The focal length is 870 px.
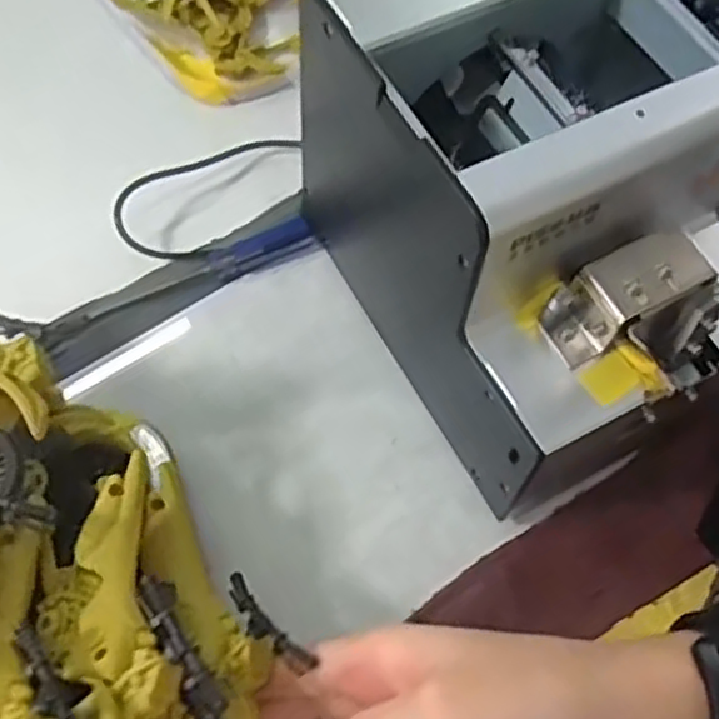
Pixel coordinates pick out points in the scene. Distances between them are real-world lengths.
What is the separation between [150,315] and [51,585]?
5.96 inches

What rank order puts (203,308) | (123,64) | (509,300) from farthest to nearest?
1. (123,64)
2. (203,308)
3. (509,300)

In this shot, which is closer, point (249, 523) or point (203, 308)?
point (249, 523)

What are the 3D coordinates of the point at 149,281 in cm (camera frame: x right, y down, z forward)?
(-10.0, -3.7, 41.4)

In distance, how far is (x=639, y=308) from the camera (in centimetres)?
31.0

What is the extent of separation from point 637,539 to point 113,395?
237 millimetres

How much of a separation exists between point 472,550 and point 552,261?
126 mm

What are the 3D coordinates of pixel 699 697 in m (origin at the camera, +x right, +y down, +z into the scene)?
(0.100, 0.100, 0.254)

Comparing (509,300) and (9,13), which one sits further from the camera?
(9,13)

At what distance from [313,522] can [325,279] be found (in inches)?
4.85

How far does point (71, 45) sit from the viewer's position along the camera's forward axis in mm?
484

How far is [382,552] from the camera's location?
36.8cm

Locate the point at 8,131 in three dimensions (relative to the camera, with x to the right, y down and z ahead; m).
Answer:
(-0.186, -0.120, 0.464)

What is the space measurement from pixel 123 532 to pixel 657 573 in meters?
0.216

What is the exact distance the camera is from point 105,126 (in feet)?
1.536

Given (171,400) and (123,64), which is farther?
(123,64)

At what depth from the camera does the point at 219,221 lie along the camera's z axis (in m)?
0.442

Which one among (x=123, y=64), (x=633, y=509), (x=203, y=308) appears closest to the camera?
(x=633, y=509)

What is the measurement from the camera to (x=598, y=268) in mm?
312

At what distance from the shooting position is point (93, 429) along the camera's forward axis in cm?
36.0

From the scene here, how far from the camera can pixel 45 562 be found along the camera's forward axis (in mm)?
300

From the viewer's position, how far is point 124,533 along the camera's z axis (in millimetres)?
296

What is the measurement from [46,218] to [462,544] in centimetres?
26.4
